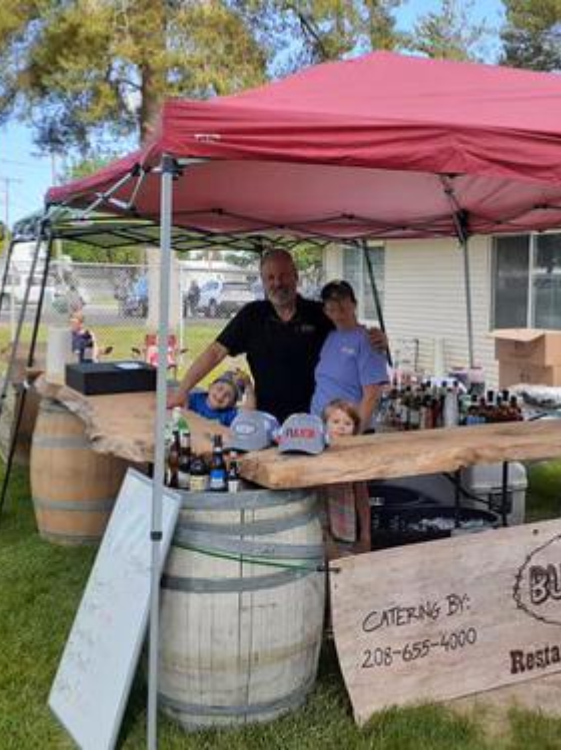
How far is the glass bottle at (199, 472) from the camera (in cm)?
264.7
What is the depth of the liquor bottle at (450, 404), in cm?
411.3
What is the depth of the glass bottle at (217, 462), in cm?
264.8
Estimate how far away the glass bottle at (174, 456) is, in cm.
275.6
